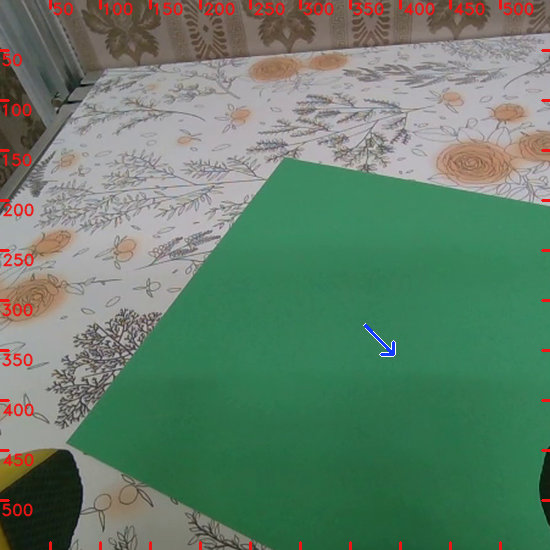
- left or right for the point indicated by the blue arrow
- Right
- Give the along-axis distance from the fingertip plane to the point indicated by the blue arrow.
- 9.1 cm
